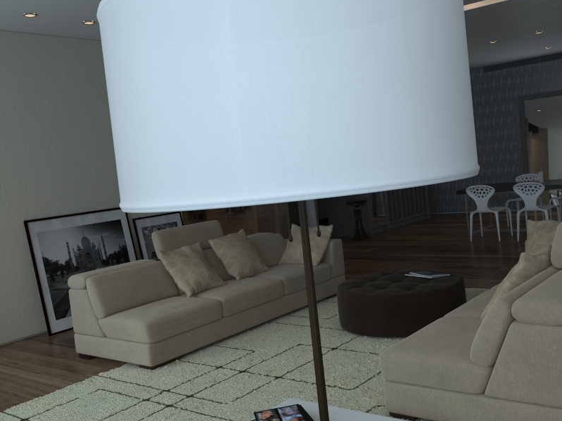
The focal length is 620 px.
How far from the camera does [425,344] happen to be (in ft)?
10.8

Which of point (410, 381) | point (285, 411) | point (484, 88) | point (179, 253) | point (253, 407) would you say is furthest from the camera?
point (484, 88)

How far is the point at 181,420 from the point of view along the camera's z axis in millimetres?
3626

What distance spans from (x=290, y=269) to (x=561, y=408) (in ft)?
11.8

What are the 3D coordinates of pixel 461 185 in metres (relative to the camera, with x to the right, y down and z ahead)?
(3.86, -0.53, 13.22)

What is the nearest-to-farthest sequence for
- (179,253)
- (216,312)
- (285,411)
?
1. (285,411)
2. (216,312)
3. (179,253)

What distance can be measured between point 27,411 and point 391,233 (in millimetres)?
7908

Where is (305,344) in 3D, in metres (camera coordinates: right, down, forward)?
(0.19, 1.04, 4.84)

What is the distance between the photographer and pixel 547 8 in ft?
24.7

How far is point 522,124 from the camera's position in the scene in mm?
12139

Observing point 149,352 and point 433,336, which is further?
point 149,352

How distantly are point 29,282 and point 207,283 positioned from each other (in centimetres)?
198

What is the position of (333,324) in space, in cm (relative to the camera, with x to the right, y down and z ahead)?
(45, 97, 533)

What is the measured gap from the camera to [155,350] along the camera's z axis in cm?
464

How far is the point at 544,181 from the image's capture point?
31.6ft

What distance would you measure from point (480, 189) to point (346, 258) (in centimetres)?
245

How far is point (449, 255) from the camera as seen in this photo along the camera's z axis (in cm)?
818

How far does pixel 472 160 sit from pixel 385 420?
6.95ft

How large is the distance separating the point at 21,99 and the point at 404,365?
4790 mm

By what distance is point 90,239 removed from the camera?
6689 millimetres

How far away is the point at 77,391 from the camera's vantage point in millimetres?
4356

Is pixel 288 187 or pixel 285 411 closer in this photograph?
pixel 288 187

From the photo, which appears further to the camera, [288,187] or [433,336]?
[433,336]
